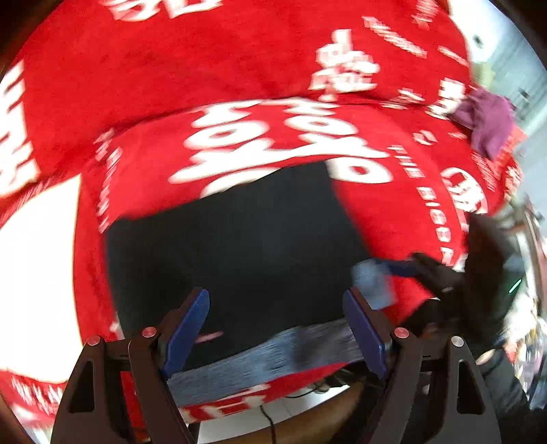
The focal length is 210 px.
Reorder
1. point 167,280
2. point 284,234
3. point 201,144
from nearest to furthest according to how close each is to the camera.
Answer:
point 167,280
point 284,234
point 201,144

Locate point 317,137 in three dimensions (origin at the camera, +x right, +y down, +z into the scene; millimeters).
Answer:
(85, -192, 391)

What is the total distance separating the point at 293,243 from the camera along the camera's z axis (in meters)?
0.271

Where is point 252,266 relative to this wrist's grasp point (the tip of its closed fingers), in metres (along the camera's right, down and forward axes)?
(-0.027, 0.006, 0.117)

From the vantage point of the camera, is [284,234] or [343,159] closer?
[284,234]

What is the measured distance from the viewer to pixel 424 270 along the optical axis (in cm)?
19.9

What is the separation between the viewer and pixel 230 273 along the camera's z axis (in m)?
0.240

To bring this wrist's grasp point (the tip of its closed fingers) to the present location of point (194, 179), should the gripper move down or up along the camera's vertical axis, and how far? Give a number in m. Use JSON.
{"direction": "up", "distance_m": 0.118}

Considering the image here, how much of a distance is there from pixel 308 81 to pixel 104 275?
1.821 ft

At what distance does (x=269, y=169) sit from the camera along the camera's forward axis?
333mm

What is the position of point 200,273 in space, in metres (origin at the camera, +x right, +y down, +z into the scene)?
(-0.088, 0.049, 0.233)

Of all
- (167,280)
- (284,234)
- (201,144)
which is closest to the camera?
(167,280)

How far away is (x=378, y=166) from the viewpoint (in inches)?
15.05

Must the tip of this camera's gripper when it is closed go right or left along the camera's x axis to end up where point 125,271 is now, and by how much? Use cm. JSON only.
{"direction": "left", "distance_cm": 18.9}

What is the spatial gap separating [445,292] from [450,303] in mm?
14

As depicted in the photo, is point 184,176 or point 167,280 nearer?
point 167,280

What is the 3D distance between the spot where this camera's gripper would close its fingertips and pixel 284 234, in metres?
0.146

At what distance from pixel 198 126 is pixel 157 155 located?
101 millimetres

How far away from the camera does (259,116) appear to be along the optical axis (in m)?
0.399

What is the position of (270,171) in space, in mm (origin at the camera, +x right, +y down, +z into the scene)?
(-7, -98, 331)

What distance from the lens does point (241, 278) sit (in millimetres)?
240

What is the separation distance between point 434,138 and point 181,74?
2.627 ft

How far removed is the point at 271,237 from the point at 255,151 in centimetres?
17.2

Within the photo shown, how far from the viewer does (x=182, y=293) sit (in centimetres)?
22.1

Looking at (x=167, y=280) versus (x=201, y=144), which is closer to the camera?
(x=167, y=280)

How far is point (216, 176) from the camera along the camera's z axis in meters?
0.315

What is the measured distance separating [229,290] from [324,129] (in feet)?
1.228
